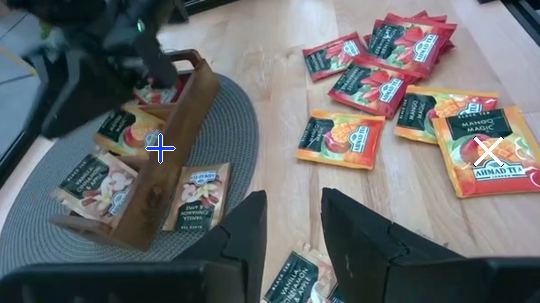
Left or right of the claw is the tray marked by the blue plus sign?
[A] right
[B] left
[B]
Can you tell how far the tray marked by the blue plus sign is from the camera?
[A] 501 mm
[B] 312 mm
[B]
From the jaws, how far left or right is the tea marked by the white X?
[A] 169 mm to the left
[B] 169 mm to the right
[B]
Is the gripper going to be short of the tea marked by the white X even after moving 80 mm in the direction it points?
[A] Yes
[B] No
[A]
